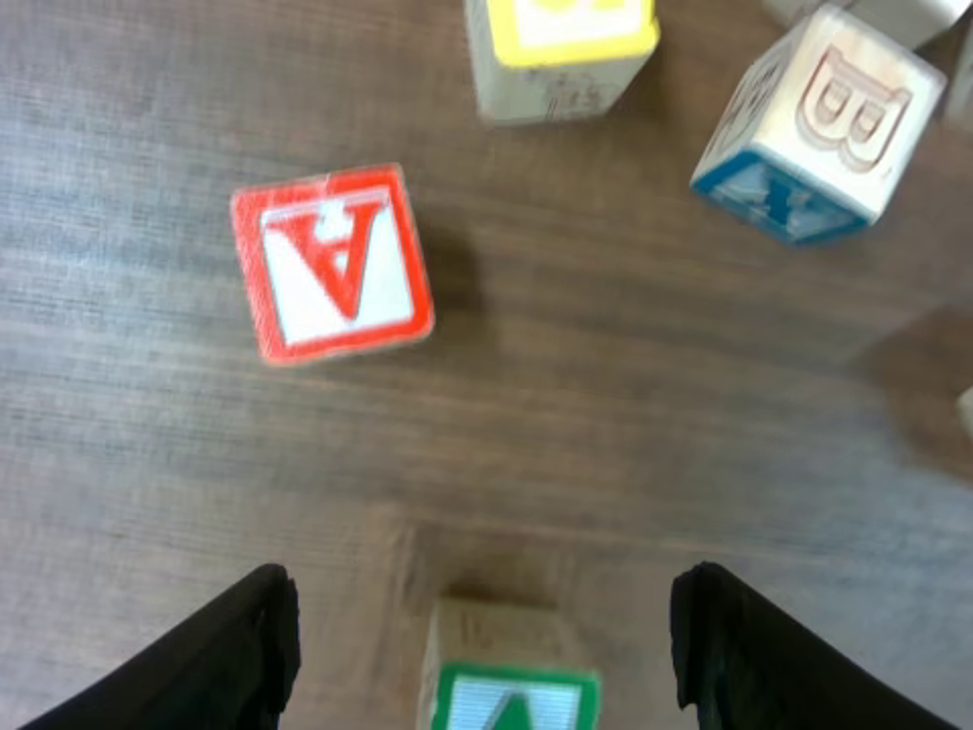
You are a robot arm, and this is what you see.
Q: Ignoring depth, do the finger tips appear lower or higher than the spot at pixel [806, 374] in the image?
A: Lower
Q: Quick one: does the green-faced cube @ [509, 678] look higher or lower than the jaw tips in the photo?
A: Lower
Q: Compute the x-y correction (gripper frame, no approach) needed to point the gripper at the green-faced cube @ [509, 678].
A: Right by 0.1 in / down by 1.1 in
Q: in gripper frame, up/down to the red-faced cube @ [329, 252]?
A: Up by 1.6 in
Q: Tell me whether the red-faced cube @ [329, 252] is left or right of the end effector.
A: Left
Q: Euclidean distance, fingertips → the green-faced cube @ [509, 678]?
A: About 1.1 in
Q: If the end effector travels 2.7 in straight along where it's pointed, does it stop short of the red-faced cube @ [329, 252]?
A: No
